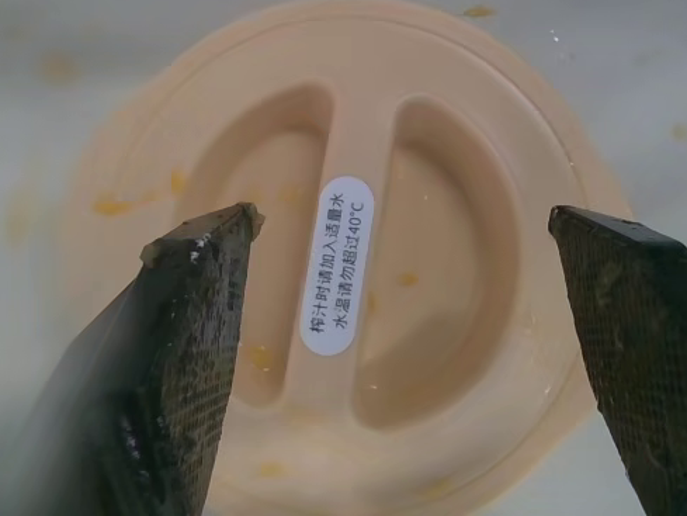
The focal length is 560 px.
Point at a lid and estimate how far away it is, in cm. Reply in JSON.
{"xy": [332, 262], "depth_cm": 12.6}
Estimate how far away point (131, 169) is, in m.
0.139
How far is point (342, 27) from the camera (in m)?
0.149
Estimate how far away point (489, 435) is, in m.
0.119
